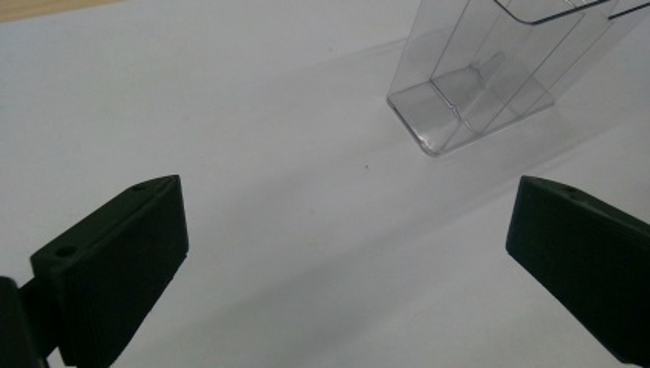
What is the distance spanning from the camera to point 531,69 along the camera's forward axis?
0.172m

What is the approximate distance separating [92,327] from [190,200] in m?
0.136

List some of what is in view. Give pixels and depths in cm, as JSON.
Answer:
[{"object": "holder", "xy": [479, 83], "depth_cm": 16.7}]

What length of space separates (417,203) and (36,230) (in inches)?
8.35

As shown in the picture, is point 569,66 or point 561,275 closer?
point 561,275

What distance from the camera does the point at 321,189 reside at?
0.662ft

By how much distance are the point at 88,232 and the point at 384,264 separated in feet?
0.481

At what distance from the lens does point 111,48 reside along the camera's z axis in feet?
0.791

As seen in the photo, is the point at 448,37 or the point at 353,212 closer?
the point at 448,37

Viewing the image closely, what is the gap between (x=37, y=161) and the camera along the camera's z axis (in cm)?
19.3

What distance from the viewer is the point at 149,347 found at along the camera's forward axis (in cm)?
15.4

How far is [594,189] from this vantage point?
0.220 metres

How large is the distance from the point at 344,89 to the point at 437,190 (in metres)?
0.099

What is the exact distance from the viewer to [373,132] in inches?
8.92

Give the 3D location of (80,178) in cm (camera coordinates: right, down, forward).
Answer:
(-14.1, -0.3, 19.1)

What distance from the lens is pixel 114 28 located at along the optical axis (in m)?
0.251

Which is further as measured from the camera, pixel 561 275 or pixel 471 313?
pixel 471 313

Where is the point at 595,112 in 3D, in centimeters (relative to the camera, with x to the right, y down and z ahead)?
(21.2, -5.5, 25.6)
